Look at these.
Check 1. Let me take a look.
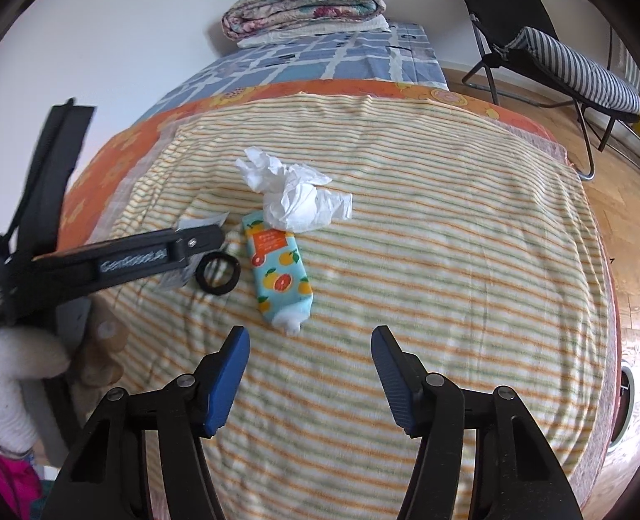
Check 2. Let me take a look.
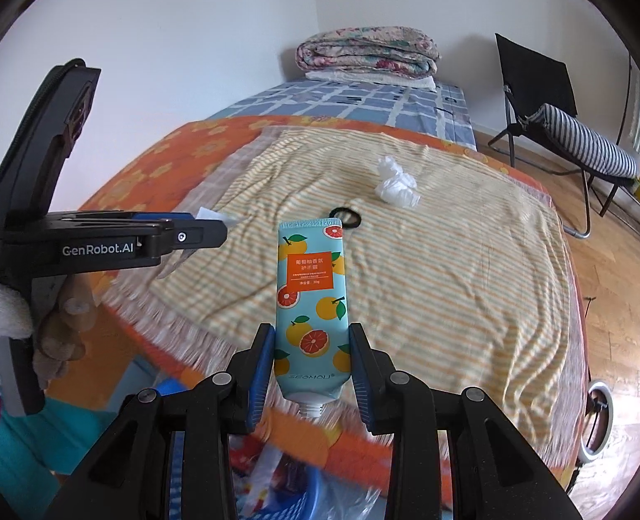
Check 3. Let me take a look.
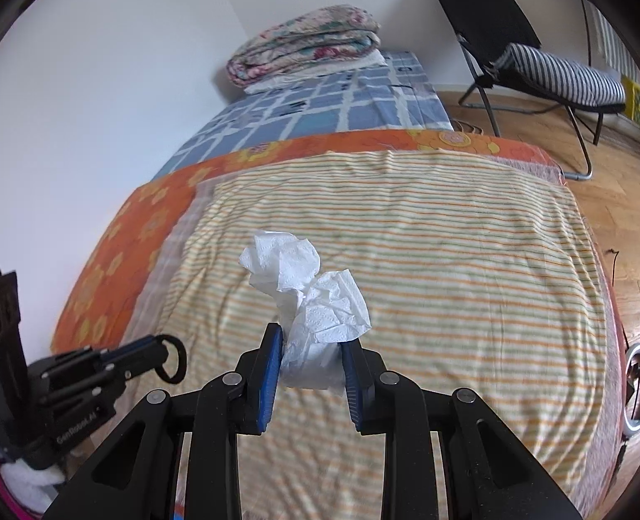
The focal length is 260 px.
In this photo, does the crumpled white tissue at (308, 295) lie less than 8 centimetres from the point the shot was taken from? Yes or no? no
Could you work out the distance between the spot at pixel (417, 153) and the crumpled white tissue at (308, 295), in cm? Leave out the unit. 32.2
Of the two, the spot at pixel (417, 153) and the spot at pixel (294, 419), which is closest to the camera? spot at pixel (294, 419)
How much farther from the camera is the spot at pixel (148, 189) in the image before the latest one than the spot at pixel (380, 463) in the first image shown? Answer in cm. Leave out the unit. 36.0
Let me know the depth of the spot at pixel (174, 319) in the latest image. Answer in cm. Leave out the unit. 28.0
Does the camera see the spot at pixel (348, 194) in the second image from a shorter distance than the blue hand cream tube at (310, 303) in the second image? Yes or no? no
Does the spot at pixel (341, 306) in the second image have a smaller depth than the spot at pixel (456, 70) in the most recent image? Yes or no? yes
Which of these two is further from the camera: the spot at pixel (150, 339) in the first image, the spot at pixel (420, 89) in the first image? spot at pixel (420, 89) in the first image
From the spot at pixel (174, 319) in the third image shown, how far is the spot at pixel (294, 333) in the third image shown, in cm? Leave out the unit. 25.1
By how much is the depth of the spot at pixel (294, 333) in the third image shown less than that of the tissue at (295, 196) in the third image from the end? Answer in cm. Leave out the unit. 6.2
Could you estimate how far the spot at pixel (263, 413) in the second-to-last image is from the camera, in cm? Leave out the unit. 18.9
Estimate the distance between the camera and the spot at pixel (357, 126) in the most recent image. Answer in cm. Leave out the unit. 50.7
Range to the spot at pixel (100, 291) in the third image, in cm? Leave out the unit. 41.7
